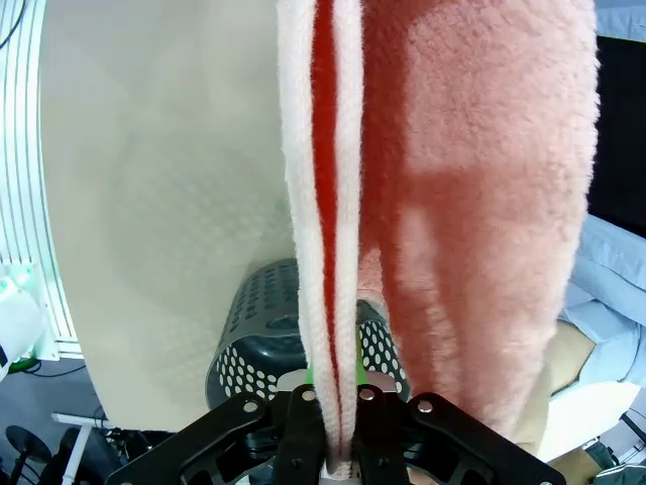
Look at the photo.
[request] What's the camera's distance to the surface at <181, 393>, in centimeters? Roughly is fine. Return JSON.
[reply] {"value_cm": 58}
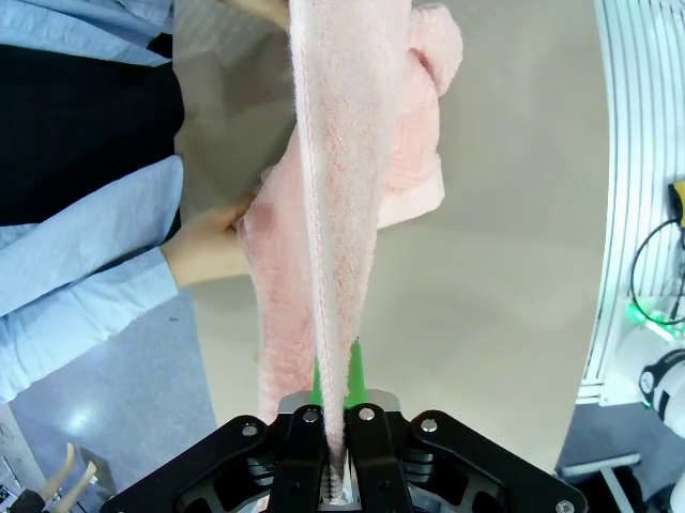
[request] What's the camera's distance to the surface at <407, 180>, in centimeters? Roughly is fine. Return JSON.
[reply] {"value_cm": 42}
